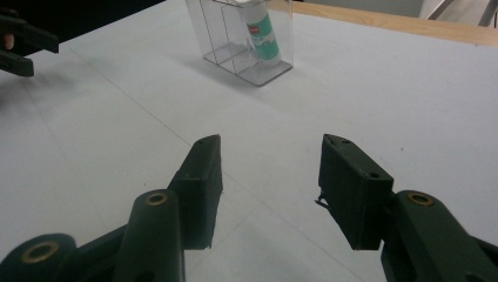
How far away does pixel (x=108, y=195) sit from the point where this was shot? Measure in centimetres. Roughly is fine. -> 21 centimeters
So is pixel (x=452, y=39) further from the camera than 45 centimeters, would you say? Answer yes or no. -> no
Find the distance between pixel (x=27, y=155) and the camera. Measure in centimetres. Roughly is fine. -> 27 centimeters
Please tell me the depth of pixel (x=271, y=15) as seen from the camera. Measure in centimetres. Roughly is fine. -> 27 centimeters
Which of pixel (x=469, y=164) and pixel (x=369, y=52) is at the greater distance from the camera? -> pixel (x=369, y=52)
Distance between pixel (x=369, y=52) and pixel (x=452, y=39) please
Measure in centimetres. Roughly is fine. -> 12 centimeters
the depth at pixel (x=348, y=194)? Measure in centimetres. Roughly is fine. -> 8 centimeters
